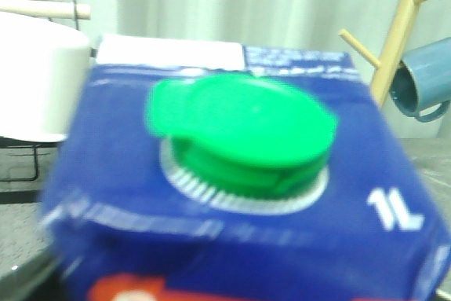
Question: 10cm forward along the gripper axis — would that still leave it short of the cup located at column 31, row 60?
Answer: yes

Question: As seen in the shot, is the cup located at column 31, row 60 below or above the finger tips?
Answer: above

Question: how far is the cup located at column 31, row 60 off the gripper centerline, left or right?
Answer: 4.7in to the left

